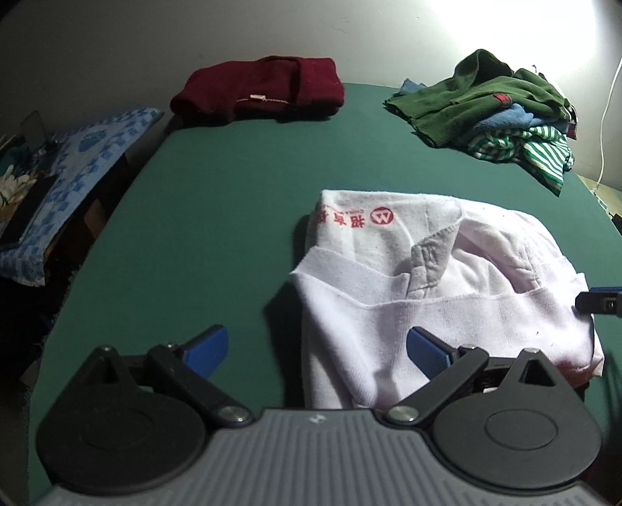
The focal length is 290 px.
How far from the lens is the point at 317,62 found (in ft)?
1.42

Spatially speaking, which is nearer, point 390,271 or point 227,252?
point 390,271

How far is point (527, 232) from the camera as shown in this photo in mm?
233

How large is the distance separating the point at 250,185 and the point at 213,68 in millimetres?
291

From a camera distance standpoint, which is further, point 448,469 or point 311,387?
point 311,387

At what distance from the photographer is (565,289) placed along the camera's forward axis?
191mm

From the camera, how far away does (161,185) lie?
30.4cm

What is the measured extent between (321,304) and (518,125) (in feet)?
1.36

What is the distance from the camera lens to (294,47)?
1.619 feet

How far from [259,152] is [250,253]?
16.7cm

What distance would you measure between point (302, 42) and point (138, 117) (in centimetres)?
37.9

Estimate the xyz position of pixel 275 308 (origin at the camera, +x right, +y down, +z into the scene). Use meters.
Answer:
(-0.034, 0.037, 0.212)

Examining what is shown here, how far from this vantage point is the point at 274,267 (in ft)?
0.78

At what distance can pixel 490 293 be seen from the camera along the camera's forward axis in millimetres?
190

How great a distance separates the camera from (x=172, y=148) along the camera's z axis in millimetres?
358

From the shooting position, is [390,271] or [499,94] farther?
[499,94]

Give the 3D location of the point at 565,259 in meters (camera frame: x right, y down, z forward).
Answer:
(0.252, 0.001, 0.219)

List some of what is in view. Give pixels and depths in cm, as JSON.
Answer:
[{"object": "round red logo", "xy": [382, 216], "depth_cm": 23.1}, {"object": "folded maroon garment", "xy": [261, 93], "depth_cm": 39.6}, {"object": "collar", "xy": [479, 322], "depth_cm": 17.6}, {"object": "blue patterned cloth", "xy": [78, 164], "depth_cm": 37.0}, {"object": "green table", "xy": [233, 202], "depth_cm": 28.5}, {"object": "white shirt", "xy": [435, 280], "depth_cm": 18.7}]
